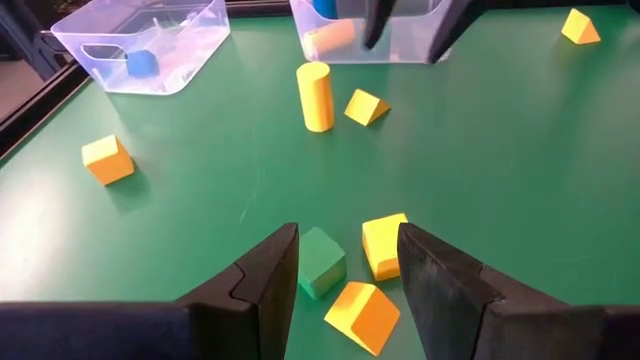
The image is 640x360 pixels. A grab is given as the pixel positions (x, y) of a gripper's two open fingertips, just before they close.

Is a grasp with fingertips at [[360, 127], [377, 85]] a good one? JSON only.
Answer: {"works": false, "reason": "misses"}

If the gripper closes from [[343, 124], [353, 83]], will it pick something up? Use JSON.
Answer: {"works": false, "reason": "slips"}

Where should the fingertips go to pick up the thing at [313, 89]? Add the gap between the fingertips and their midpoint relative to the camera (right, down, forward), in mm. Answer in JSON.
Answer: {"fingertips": [[291, 102], [343, 95]], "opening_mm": 50, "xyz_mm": [-5, -80, 309]}

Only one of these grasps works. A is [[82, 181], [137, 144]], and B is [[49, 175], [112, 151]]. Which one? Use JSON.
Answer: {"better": "A", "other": "finger_hits_object"}

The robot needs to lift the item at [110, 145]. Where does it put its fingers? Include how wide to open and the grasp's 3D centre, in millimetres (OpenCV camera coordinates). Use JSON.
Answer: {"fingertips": [[86, 177], [141, 154]], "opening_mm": 54, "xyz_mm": [-204, -17, 316]}

